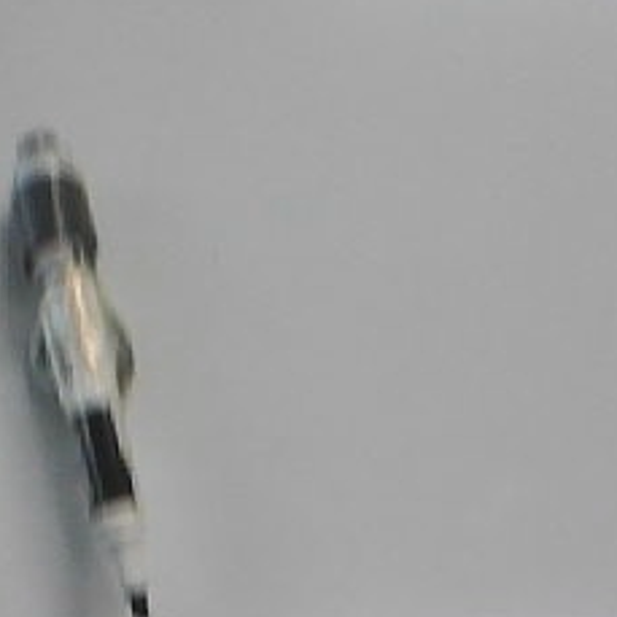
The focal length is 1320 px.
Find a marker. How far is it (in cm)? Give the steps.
Position in the image: (79, 354)
Edges: (21, 140), (147, 589)
Size in the image = √((147 − 21)² + (589 − 140)²) = 466 px
Actual size ≈ 13.6 cm
Distance = focal length × actual size / size in the image = 1320 × 13.6 / 466 = 38.5 cm
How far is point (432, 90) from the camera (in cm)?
40.3
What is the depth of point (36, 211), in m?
0.376
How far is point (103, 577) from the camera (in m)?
0.381
